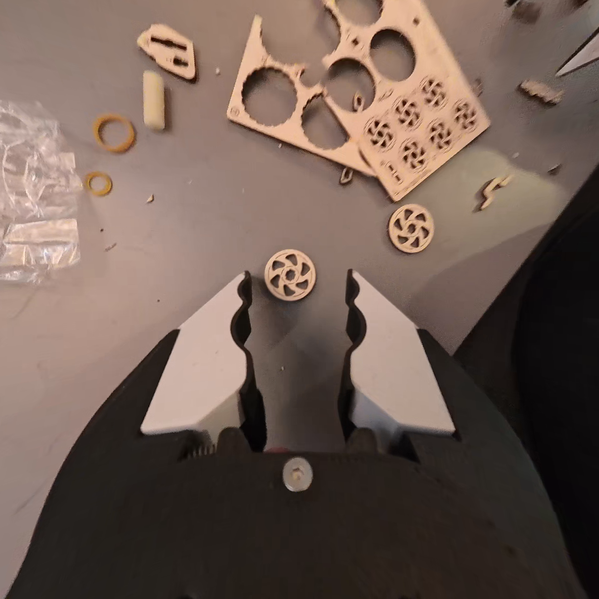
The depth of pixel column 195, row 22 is 14.4 centimetres.
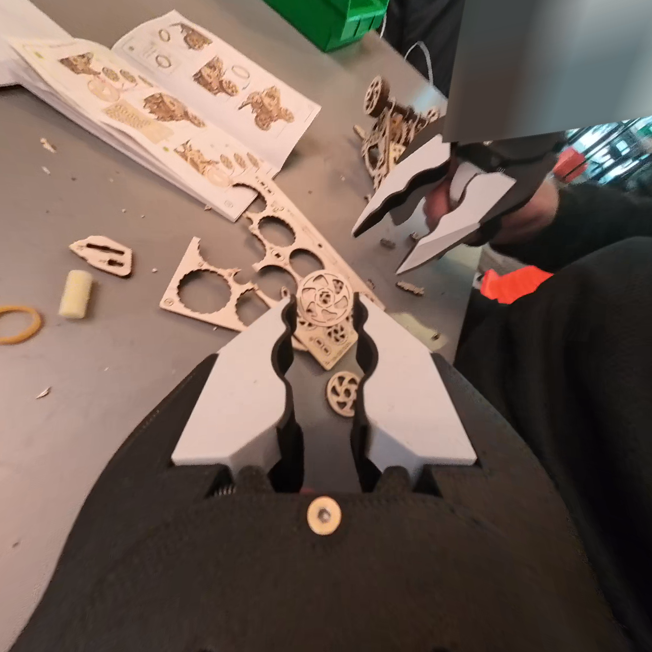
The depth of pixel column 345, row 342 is 21.1 centimetres.
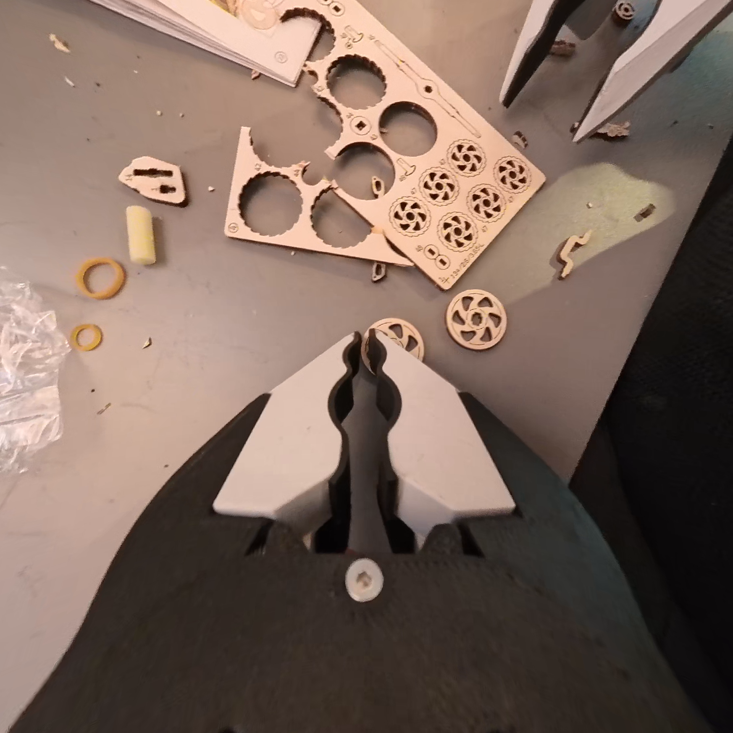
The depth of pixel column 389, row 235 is 15.6 centimetres.
